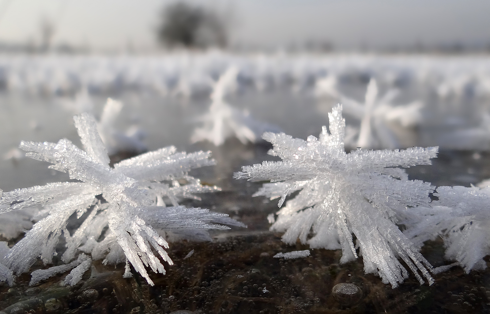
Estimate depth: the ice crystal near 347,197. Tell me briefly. In this image, the depth of the ice crystal near 347,197 is roughly 9.0 cm.
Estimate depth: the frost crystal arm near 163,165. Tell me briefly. In this image, the depth of the frost crystal arm near 163,165 is roughly 9.6 cm.
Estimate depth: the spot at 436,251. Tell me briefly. In this image, the depth of the spot at 436,251 is roughly 9.3 cm.
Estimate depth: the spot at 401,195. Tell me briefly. In this image, the depth of the spot at 401,195 is roughly 8.6 cm.
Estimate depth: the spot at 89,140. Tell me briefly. In this image, the depth of the spot at 89,140 is roughly 10.0 cm.
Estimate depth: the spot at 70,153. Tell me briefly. In this image, the depth of the spot at 70,153 is roughly 9.0 cm.
